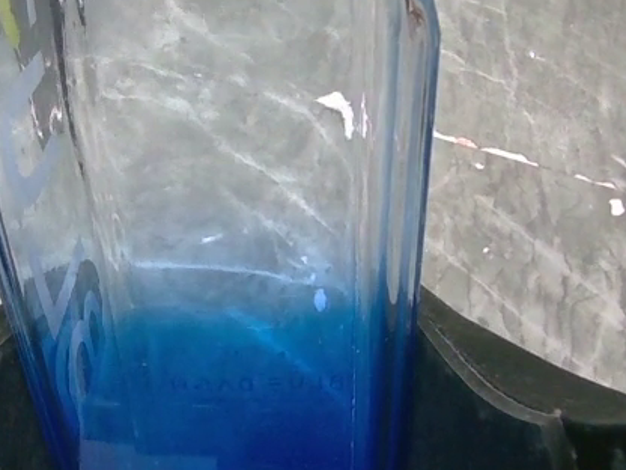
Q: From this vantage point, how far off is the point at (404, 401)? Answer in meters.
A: Depth: 0.12 meters.
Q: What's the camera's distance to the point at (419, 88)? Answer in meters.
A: Estimated at 0.29 meters.
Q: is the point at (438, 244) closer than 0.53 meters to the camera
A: yes
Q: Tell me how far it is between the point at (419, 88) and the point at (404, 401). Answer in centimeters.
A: Close to 20 centimeters.
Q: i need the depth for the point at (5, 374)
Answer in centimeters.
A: That's 9 centimeters.
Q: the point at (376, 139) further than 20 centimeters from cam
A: yes
